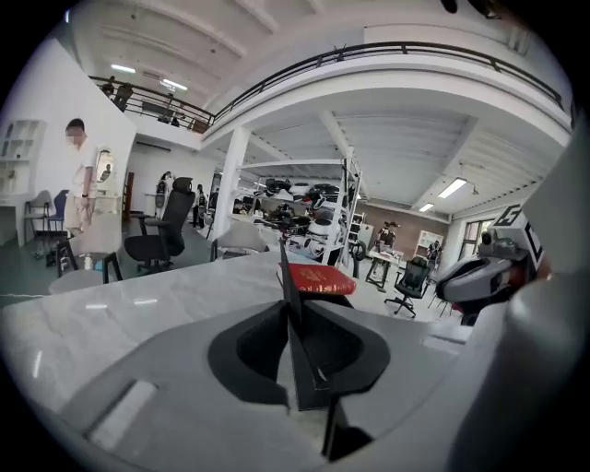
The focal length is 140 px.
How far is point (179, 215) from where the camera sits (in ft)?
3.82

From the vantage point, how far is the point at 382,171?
3.21m

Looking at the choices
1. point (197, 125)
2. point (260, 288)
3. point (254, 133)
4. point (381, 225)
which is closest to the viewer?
point (260, 288)

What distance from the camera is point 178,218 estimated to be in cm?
115.7

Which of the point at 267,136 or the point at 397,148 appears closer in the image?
the point at 397,148

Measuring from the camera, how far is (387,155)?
7.794 feet

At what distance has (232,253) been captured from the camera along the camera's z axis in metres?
1.23

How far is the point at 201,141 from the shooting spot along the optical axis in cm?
333.1

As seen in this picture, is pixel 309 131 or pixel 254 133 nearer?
pixel 309 131

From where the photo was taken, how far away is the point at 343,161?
119.3 centimetres

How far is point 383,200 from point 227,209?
19.544 ft

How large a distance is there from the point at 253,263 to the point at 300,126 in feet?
9.06

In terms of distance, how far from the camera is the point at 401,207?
15.914 feet

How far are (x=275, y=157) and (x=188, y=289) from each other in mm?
4025

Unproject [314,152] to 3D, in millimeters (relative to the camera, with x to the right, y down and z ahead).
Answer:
(528, -2058, 3222)

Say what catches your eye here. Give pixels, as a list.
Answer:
- thin lid (289, 304)

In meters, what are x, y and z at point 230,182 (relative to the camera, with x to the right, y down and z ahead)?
(-1.149, -0.909, 2.294)

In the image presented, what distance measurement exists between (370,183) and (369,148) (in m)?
2.24
